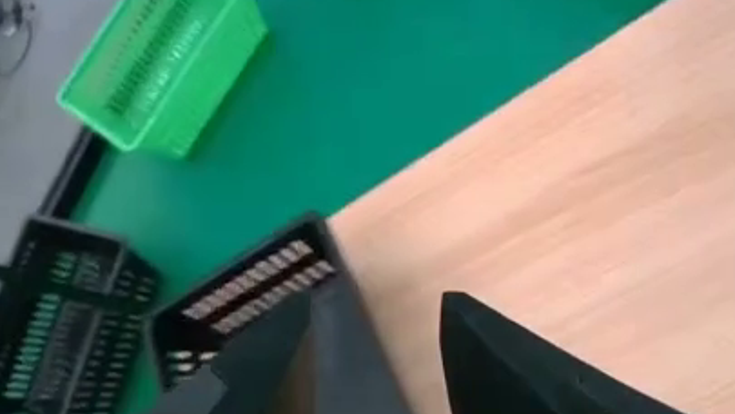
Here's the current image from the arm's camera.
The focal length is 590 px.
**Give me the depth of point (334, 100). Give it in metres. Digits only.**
0.412

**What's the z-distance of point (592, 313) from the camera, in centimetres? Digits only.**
27.3

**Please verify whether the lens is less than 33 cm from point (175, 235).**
No.

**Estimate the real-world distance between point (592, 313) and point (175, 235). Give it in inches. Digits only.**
11.5

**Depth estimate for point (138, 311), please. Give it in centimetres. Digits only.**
40.6

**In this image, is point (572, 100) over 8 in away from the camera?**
Yes.

